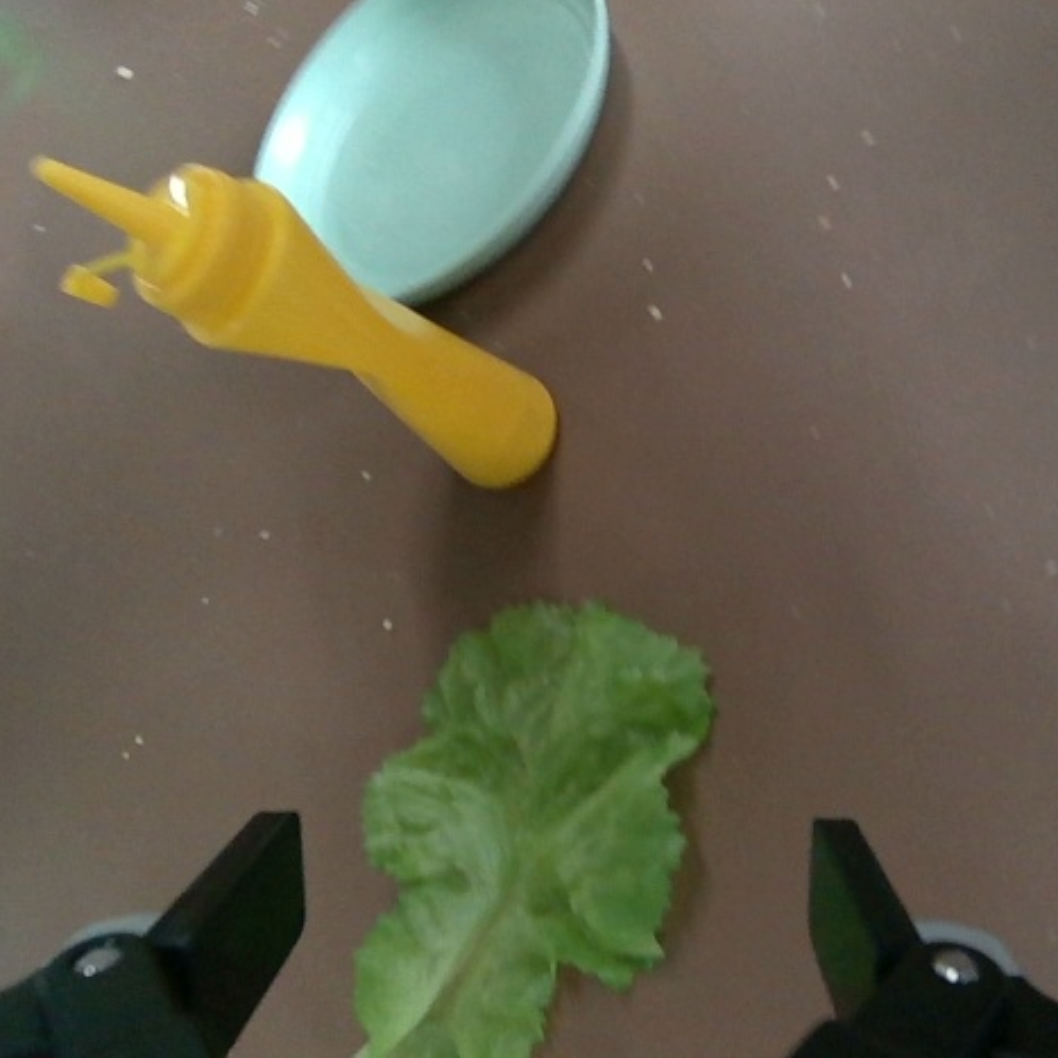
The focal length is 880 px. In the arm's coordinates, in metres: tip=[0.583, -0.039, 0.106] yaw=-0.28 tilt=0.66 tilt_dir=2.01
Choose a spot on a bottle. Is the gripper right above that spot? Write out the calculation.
Bottle: pixel (220, 254)
Spot straight below the gripper: (754, 840)
Offset right in the image ≈ -0.076 m
Offset up in the image ≈ 0.135 m
Image right, in the arm's axes = (cos(yaw), sin(yaw)) = (cos(-0.28), sin(-0.28)) = (0.961, -0.276)
Image up, in the arm's axes = (-sin(yaw), cos(yaw)) = (0.276, 0.961)
Move = offset right × image right + offset up × image up = -0.076 × (0.961, -0.276) + 0.135 × (0.276, 0.961) = (-0.036, 0.151) m
Goal = tip + move = (0.583, -0.039) + (-0.036, 0.151) = (0.547, 0.112) m
Length of the move = √((-0.036)² + 0.151²) = 0.155 m
Lined up (within 0.02 m)? 0.155 ≥ 0.02, so no
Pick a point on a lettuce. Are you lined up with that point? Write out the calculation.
Lettuce: pixel (522, 825)
Spot straight below the gripper: (754, 840)
Offset right in the image ≈ -0.075 m
Offset up in the image ≈ 0.007 m
Image right, in the arm's axes = (cos(yaw), sin(yaw)) = (cos(-0.28), sin(-0.28)) = (0.961, -0.276)
Image up, in the arm's axes = (-sin(yaw), cos(yaw)) = (0.276, 0.961)
Move = offset right × image right + offset up × image up = -0.075 × (0.961, -0.276) + 0.007 × (0.276, 0.961) = (-0.070, 0.027) m
Goal = tip + move = (0.583, -0.039) + (-0.070, 0.027) = (0.513, -0.012) m
Length of the move = √((-0.070)² + 0.027²) = 0.075 m
Lined up (within 0.02 m)? 0.075 ≥ 0.02, so no
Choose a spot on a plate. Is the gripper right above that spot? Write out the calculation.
Plate: pixel (431, 128)
Spot straight below the gripper: (754, 840)
Offset right in the image ≈ -0.134 m
Offset up in the image ≈ 0.321 m
Image right, in the arm's axes = (cos(yaw), sin(yaw)) = (cos(-0.28), sin(-0.28)) = (0.961, -0.276)
Image up, in the arm's axes = (-sin(yaw), cos(yaw)) = (0.276, 0.961)
Move = offset right × image right + offset up × image up = -0.134 × (0.961, -0.276) + 0.321 × (0.276, 0.961) = (-0.040, 0.345) m
Goal = tip + move = (0.583, -0.039) + (-0.040, 0.345) = (0.543, 0.306) m
Length of the move = √((-0.040)² + 0.345²) = 0.347 m
Lined up (within 0.02 m)? 0.347 ≥ 0.02, so no
